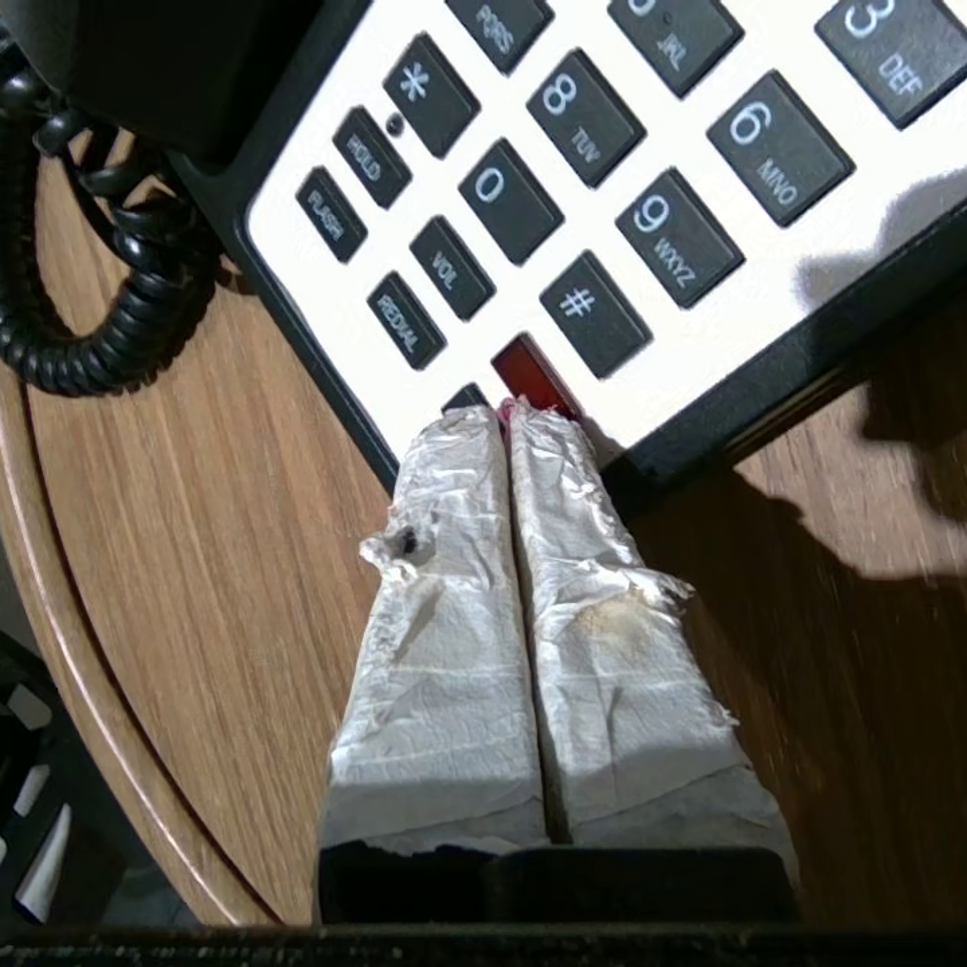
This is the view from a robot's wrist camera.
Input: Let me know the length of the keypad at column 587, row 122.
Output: 15 millimeters
